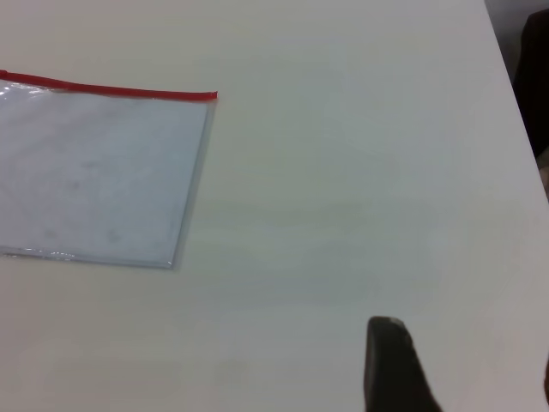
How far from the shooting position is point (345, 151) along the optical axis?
547mm

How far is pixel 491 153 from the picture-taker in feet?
1.778

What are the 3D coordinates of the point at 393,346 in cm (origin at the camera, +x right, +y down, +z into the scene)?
(2.5, 2.8, 10.7)

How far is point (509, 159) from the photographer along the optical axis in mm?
538

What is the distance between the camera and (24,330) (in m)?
0.455

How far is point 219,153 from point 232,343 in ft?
0.663

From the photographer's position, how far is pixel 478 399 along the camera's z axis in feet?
1.395

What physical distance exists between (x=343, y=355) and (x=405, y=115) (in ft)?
0.897

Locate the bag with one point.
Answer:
(94, 171)

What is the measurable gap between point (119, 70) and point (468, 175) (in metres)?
0.407

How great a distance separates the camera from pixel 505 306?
0.456 meters

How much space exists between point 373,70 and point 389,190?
167mm

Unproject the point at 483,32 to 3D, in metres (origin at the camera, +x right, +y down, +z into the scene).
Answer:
(0.258, -0.216, 0.638)

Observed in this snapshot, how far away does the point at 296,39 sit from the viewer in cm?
63.9

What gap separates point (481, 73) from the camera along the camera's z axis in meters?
0.601
